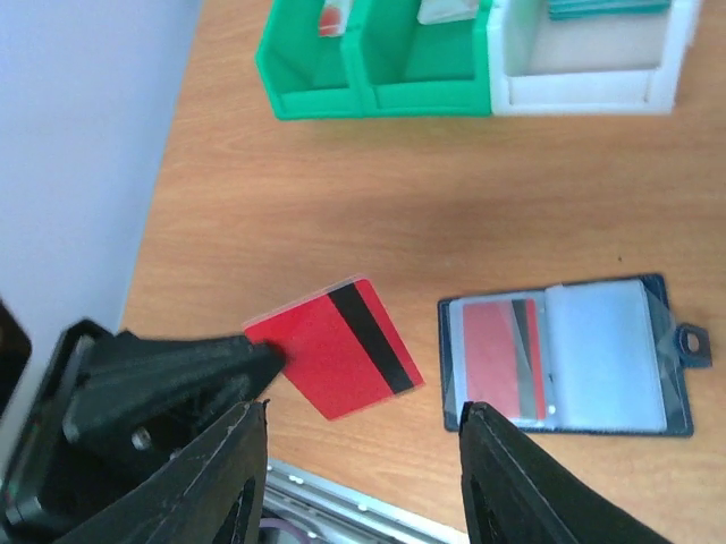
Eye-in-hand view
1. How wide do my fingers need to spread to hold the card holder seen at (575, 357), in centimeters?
9.9 cm
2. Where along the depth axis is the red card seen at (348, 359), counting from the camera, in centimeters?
19.3 cm
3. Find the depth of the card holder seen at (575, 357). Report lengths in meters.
0.301 m
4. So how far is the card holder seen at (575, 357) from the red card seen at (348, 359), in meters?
0.187 m
